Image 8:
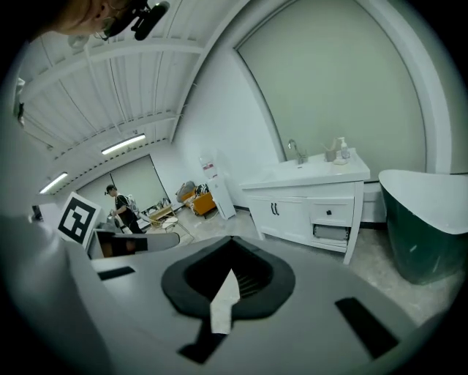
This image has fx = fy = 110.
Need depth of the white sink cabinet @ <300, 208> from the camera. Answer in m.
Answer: 0.74
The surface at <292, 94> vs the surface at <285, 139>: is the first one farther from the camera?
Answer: no
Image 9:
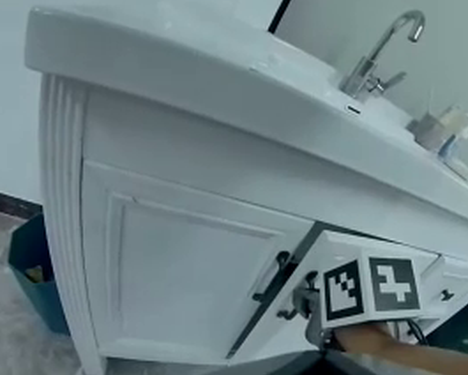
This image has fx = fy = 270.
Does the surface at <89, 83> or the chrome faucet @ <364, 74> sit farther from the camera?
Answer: chrome faucet @ <364, 74>
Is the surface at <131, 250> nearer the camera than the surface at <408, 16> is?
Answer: yes
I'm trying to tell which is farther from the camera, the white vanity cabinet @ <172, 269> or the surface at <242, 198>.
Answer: white vanity cabinet @ <172, 269>
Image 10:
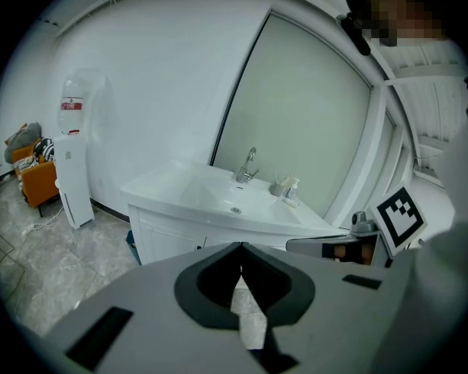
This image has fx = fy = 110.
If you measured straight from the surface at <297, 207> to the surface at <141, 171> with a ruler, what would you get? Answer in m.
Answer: 1.24
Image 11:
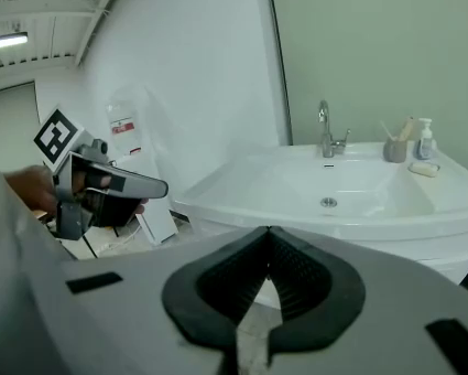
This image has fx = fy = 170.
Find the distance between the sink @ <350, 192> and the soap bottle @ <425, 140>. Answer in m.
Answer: 0.38
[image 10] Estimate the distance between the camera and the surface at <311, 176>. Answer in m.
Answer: 1.08
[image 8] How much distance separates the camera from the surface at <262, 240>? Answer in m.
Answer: 1.27
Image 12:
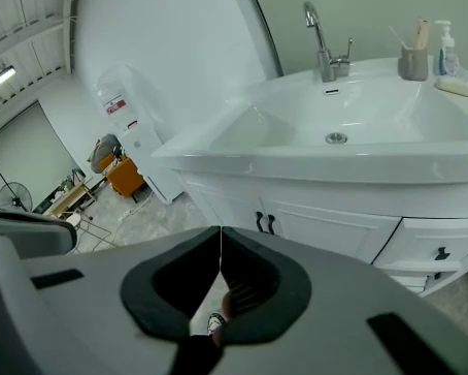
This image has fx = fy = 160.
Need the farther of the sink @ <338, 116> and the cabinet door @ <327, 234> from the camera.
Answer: sink
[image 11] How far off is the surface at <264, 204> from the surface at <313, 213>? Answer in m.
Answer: 0.19
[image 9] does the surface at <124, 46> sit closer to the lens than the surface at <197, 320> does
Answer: yes
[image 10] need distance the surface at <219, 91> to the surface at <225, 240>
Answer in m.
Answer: 0.88
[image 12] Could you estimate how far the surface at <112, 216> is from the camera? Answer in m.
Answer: 1.85
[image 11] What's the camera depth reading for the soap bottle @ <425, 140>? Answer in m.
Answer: 0.36
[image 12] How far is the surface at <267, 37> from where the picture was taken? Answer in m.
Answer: 0.52
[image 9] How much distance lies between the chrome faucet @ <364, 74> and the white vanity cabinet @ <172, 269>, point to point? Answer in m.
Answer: 0.63
